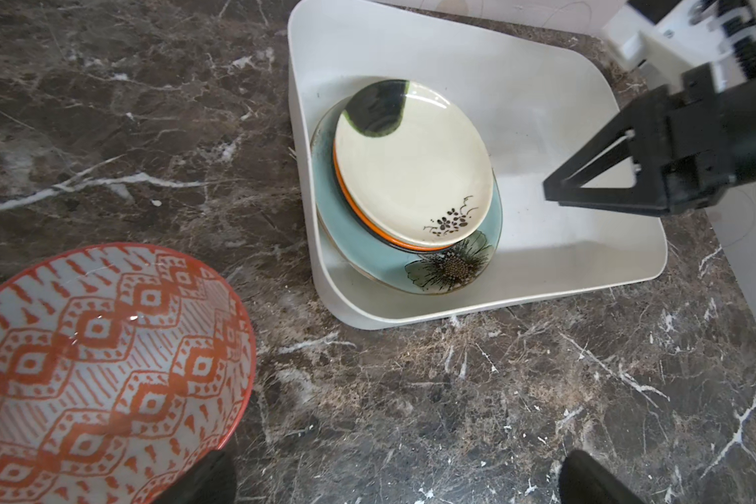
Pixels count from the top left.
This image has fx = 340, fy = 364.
How far above or below the gripper's pointing line is the cream plate at (412, 158) in the wrist camera image, in metres? Answer in JSON. Use signs: + is down.
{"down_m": -0.042}
Closer to the jaws, the teal plate at (442, 272) or is it the orange-patterned bowl at (94, 375)? Answer in JSON.
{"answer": "orange-patterned bowl"}
In which direction and by how much should the end effector translate sideways to align with the cream plate at (412, 158), in metres? Answer in JSON. Positive means left.
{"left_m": -0.019}
Looking at this photo, what's the depth of the cream plate at (412, 158), in metres? Answer in JSON.
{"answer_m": 0.311}
